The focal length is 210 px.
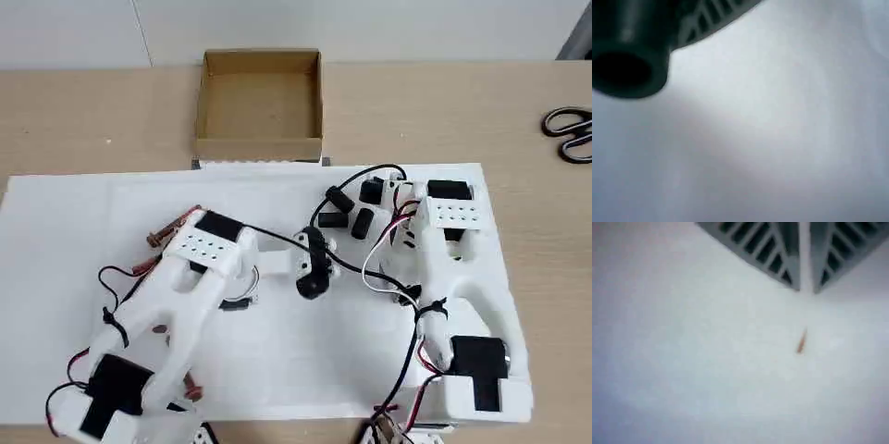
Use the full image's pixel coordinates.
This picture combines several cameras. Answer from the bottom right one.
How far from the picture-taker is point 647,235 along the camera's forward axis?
4.58 inches

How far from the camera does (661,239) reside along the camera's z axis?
0.386 ft

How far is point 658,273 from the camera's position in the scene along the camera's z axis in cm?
12.6

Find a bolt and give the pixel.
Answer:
(801, 341)

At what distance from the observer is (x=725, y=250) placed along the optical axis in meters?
0.12

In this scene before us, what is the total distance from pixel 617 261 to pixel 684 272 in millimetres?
38

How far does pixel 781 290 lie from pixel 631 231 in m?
0.09

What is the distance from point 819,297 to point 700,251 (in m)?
0.08

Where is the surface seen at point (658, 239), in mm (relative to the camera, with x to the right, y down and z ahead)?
(-45, -53, 118)

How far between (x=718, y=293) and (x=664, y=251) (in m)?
0.04

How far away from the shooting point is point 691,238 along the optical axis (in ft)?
0.39

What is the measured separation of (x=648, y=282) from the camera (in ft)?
0.42

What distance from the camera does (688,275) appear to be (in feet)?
0.42

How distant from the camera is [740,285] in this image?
13.1 centimetres

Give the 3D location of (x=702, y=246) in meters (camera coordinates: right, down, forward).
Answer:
(-0.022, -0.050, 0.120)
